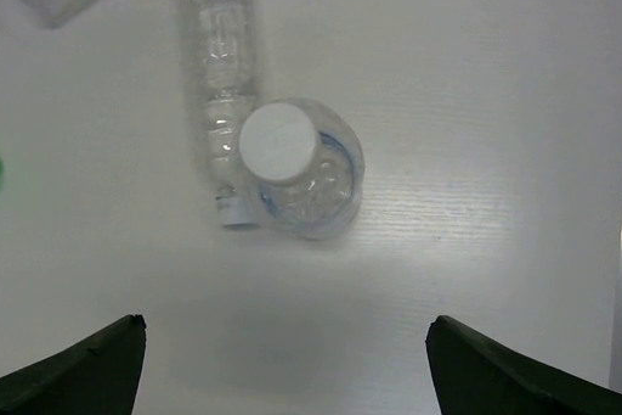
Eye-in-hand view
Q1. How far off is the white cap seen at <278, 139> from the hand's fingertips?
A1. I'd put it at 7.3 centimetres.

